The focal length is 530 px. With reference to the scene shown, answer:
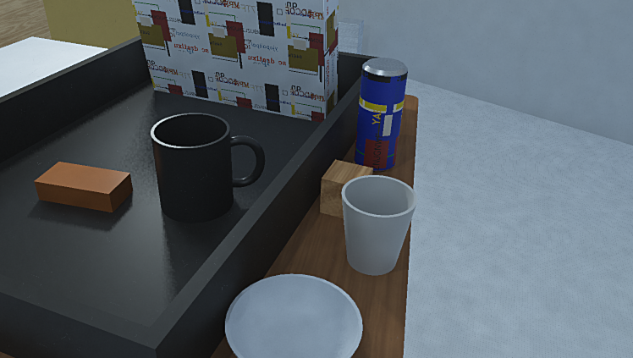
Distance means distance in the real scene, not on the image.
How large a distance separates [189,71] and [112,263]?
0.391 m

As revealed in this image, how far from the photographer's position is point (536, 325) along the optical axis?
165.7 cm

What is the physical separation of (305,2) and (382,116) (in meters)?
0.179

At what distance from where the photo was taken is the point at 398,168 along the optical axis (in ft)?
2.236

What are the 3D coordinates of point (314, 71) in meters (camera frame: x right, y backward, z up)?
(-0.003, -0.727, 0.148)

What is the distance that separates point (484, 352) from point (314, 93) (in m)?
1.132

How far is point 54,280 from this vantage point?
0.480m

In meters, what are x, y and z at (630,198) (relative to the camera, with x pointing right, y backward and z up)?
(1.329, -2.292, -0.082)

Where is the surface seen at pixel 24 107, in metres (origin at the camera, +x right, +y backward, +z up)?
(-0.372, -0.663, 0.092)

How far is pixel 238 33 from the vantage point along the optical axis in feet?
2.399

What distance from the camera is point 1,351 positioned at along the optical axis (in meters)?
0.414

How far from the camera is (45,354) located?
0.390 m

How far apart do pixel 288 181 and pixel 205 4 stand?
344mm

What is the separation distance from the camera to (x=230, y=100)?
0.815 m

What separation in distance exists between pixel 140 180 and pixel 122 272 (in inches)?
6.35

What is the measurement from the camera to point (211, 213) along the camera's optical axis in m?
0.564

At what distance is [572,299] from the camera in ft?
5.779

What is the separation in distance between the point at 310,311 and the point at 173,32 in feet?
1.631
